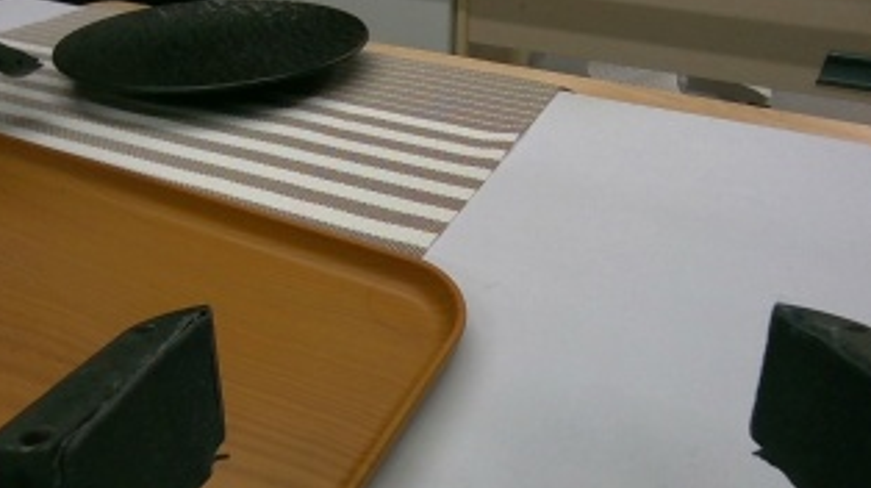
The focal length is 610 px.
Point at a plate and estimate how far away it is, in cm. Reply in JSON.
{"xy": [237, 45], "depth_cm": 44.4}
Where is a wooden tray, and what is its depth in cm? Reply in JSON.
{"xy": [26, 248], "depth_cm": 24.6}
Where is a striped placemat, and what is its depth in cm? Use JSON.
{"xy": [364, 156], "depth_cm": 32.2}
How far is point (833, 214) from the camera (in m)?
0.285
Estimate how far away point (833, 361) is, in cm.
8.0
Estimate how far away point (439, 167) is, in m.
0.315
